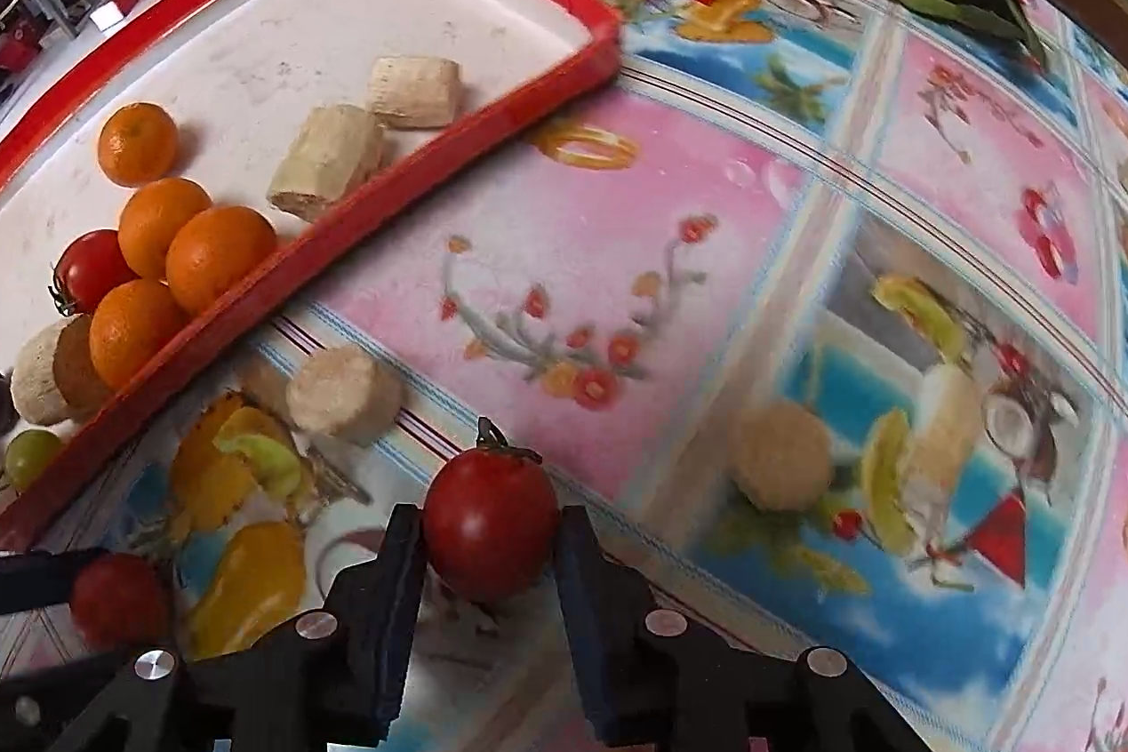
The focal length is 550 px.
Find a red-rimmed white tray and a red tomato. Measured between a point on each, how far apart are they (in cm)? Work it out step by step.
Red-rimmed white tray: pixel (281, 31), depth ≈ 20.9 cm
Red tomato: pixel (488, 513), depth ≈ 10.7 cm
Offset across the image ≈ 21.6 cm
Depth offset = 20.9 - 10.7 = 10.2 cm
Straight-line distance = √(offset across the image² + depth offset²) = √(21.6² + 10.2²) = 23.9 cm
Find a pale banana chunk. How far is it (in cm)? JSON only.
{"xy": [409, 92], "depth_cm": 15.7}
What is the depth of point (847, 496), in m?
0.12
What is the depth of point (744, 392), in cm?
13.4
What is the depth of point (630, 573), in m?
0.10
